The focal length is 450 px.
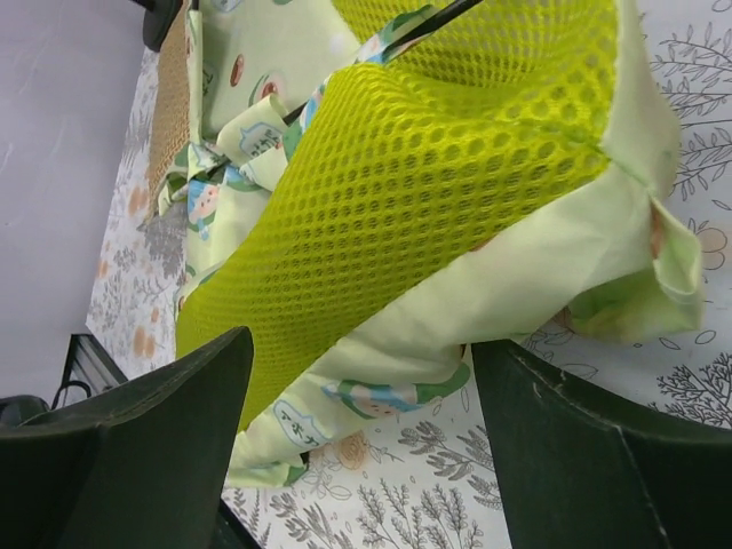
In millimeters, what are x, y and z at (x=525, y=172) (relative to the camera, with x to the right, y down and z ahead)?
(32, -21, 89)

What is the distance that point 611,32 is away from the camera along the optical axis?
85mm

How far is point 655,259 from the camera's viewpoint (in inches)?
3.42

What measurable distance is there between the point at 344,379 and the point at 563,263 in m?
0.10

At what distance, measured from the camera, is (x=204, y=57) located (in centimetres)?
26.5

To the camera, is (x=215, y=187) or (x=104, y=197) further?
(x=104, y=197)

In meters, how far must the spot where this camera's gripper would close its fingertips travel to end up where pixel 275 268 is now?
0.04

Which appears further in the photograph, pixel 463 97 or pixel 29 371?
pixel 29 371

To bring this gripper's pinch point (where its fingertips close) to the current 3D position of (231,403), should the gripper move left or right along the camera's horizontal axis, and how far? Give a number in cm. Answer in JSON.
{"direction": "left", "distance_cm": 3.7}

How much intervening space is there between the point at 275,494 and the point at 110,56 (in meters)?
0.75

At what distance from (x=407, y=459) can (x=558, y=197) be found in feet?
0.69

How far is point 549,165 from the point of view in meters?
0.09

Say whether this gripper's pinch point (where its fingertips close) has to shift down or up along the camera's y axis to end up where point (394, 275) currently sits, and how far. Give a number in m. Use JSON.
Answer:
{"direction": "up", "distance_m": 0.020}

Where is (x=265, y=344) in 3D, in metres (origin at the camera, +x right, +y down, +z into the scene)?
(-0.041, 0.026, 0.182)

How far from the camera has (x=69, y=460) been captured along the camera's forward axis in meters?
0.06

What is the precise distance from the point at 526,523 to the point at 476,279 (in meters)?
0.06

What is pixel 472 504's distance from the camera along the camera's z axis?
22.6 cm

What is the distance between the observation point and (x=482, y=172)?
0.09m

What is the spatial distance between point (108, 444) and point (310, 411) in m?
0.14

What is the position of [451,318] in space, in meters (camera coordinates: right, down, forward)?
(0.022, 0.010, 0.114)

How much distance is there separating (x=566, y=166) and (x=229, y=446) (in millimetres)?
110

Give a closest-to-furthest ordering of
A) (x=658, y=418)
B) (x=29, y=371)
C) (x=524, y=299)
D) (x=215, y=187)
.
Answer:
1. (x=658, y=418)
2. (x=524, y=299)
3. (x=215, y=187)
4. (x=29, y=371)

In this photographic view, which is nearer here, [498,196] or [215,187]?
[498,196]

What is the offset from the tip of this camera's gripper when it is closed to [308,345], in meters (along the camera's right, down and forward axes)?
(-0.020, 0.005, 0.016)

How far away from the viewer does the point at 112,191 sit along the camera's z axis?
0.78 m

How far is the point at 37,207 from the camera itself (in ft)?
2.32

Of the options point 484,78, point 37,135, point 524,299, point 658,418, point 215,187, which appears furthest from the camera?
point 37,135
